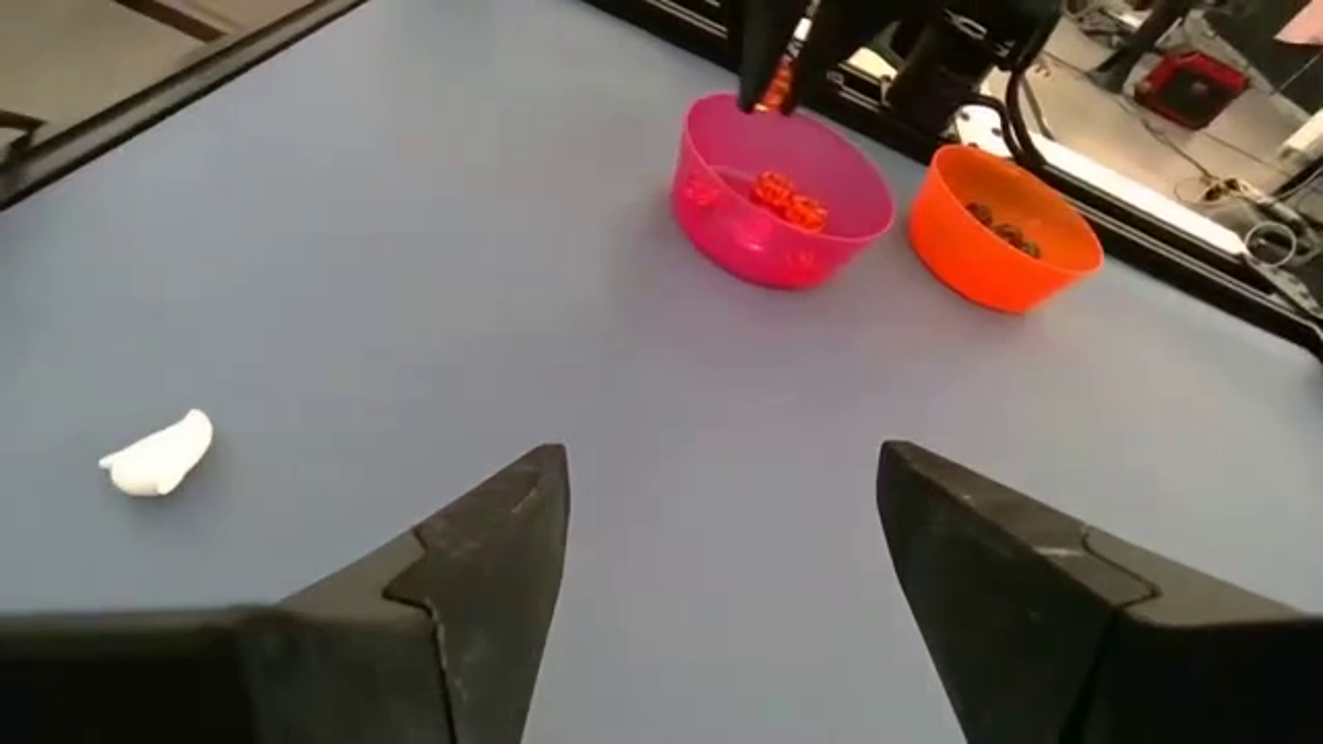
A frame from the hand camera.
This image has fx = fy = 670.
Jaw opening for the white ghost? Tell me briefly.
I'd estimate 0.016 meters.
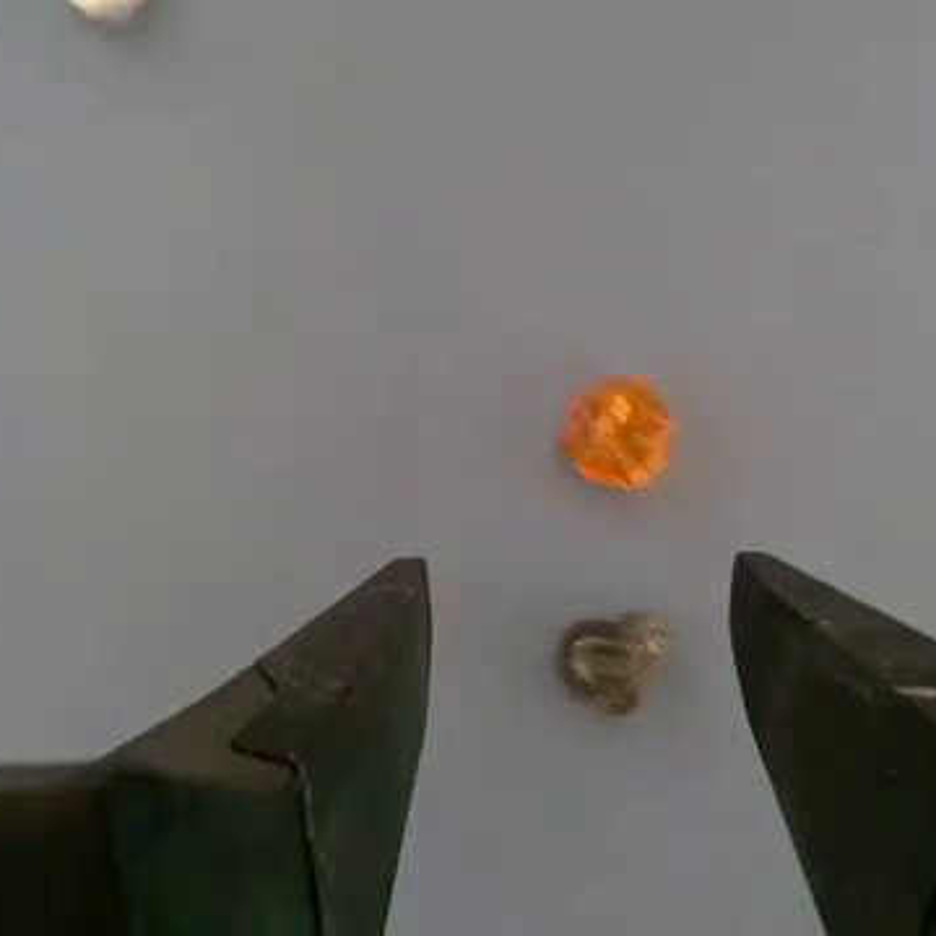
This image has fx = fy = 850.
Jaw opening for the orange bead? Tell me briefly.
I'd estimate 0.023 meters.
